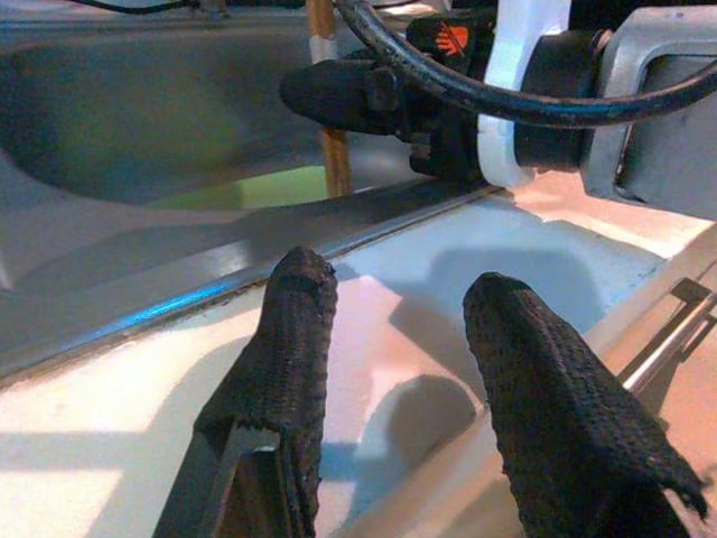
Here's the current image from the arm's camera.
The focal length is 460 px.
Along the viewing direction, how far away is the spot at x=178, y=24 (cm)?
41.0
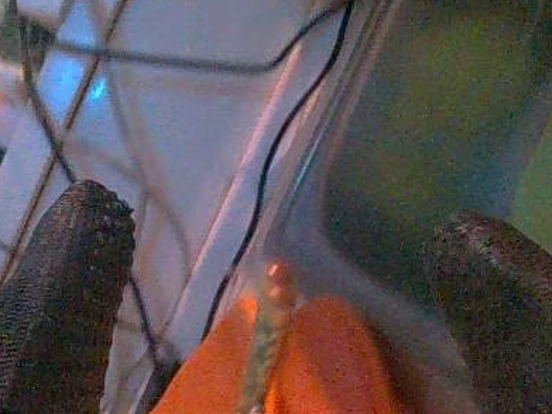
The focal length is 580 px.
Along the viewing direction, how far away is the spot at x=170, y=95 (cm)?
49.3
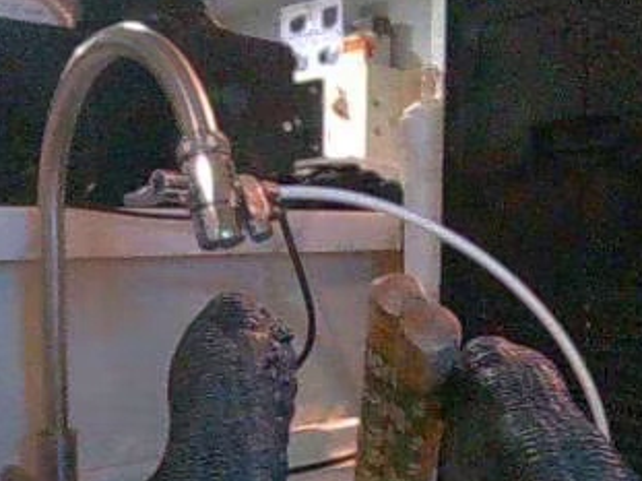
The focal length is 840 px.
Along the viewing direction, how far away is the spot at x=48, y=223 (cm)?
50.6
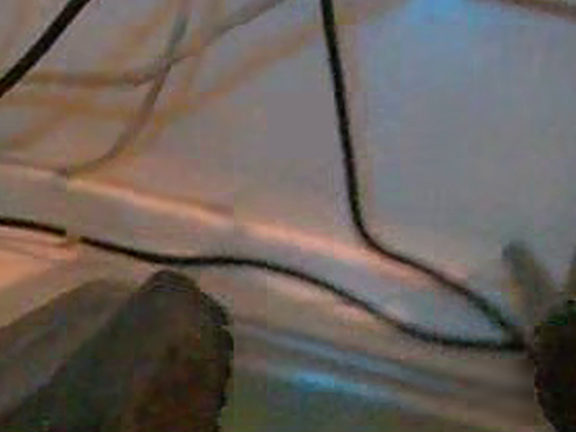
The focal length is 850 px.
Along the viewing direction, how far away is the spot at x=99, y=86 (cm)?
48.3
